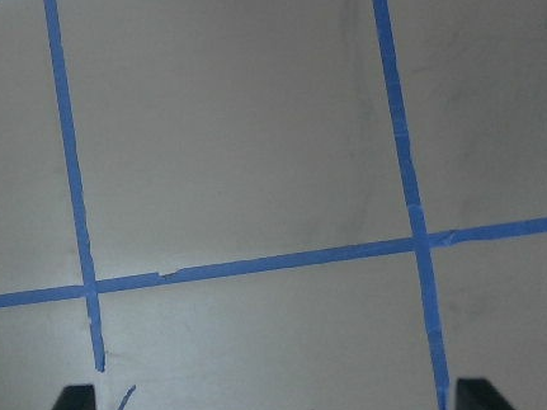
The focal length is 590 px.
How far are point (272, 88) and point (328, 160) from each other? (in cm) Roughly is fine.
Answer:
~7 centimetres
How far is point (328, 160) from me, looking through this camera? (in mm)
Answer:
It's roughly 426 millimetres from the lens.
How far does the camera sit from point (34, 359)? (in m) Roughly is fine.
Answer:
Depth: 0.45 metres.
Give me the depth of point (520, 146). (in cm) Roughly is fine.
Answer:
I'd estimate 42 centimetres.
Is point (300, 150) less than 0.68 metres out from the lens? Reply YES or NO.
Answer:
YES
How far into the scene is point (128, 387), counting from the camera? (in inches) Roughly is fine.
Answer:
18 inches.
